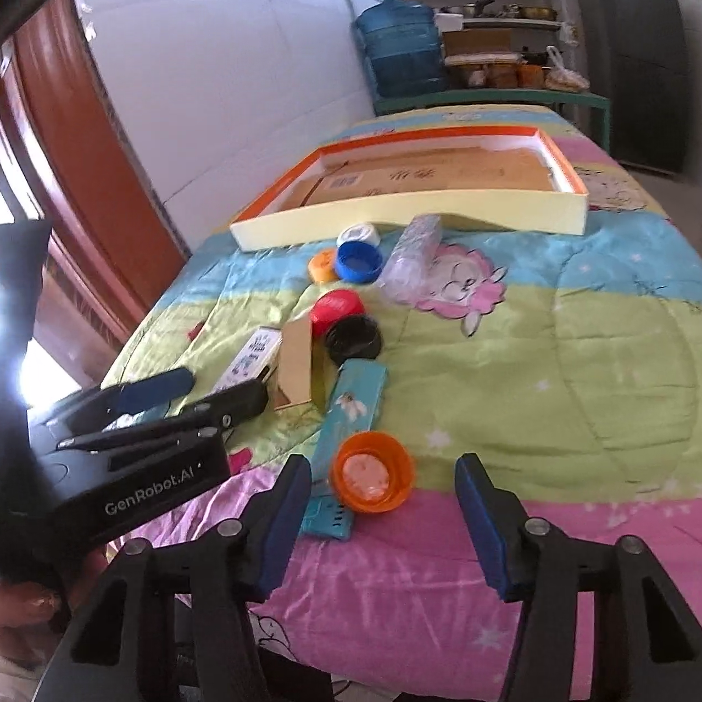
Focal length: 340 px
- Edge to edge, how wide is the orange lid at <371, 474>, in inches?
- About 1.2 inches across.
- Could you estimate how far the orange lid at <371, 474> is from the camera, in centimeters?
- Close to 12.1 centimeters.
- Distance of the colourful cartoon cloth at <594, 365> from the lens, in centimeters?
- The depth is 13.9 centimeters.
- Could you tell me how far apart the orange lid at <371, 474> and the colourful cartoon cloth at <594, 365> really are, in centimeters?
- approx 11.4 centimeters
